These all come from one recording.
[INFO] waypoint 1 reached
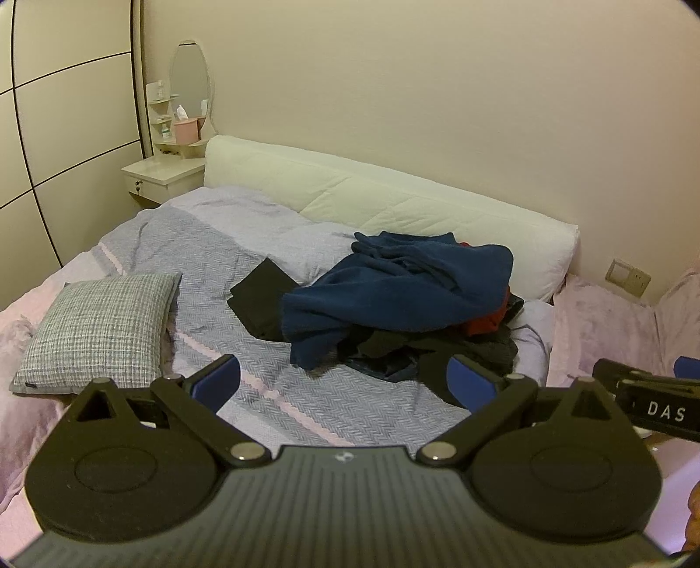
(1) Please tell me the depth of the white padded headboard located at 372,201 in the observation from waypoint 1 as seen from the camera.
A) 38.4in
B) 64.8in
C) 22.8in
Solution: A)
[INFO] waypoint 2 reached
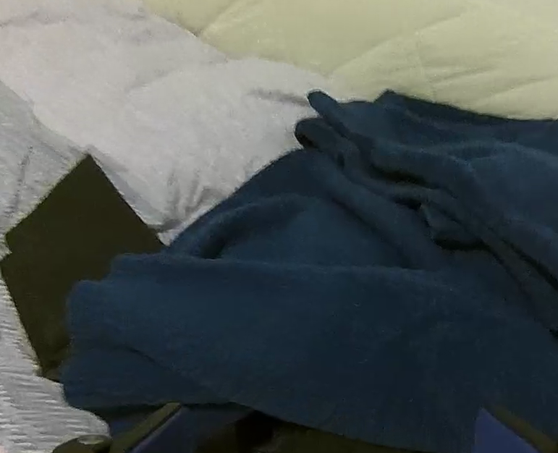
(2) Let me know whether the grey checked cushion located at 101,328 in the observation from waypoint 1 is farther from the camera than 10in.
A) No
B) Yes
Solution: B)
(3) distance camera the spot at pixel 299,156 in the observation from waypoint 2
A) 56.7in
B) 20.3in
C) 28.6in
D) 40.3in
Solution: B)
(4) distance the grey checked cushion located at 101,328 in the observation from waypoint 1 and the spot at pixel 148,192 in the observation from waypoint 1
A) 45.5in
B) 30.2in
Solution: A)
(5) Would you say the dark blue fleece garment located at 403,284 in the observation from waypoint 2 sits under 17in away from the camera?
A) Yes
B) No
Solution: A)
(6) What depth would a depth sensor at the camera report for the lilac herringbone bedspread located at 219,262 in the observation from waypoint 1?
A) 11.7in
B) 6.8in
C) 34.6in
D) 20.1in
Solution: C)
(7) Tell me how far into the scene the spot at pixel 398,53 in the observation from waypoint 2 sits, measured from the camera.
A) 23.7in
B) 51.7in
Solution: A)
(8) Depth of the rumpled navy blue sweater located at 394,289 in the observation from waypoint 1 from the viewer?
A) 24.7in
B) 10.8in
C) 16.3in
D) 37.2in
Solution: A)
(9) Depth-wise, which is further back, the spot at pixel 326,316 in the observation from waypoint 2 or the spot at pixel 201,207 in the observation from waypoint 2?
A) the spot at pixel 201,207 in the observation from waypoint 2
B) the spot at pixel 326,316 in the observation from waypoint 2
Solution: A)
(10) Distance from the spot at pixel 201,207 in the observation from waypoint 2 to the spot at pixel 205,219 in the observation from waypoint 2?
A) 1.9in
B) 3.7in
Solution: A)
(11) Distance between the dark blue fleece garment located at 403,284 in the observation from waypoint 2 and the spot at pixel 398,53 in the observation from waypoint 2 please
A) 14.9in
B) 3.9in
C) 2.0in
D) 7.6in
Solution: A)
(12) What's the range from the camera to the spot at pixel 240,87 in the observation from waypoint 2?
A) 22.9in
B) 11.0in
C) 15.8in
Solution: A)
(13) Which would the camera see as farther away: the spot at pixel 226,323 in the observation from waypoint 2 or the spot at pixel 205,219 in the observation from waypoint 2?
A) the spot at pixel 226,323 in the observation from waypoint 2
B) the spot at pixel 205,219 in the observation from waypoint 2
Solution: B)
